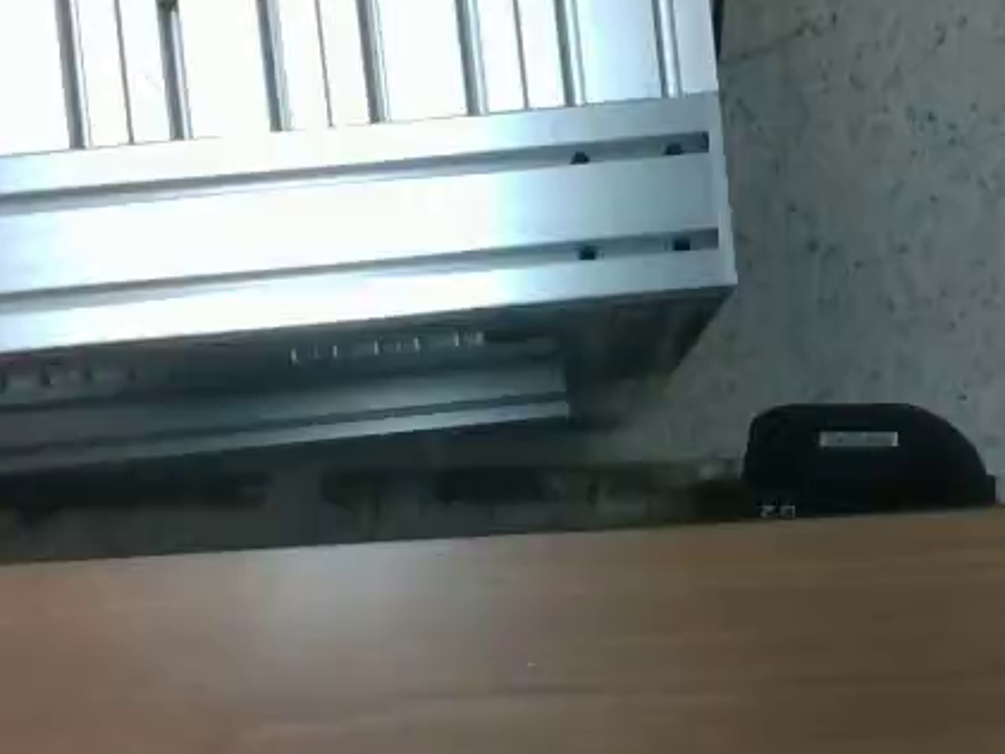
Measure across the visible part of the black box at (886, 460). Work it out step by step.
Physical size ≈ 13.8 cm
Opposite edges: (743, 460), (982, 460)
Size in the image = 982 - 743 = 239 px
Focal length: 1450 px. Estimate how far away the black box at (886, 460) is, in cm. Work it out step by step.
Depth = focal length · physical size / size in the image = 1450 · 13.8 / 239 = 83.7 cm
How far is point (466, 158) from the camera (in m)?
0.440
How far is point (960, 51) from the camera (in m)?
1.229
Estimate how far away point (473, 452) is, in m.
1.217
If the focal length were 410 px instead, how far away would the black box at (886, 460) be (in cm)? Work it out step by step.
Depth = focal length · physical size / size in the image = 410 · 13.8 / 239 = 23.7 cm
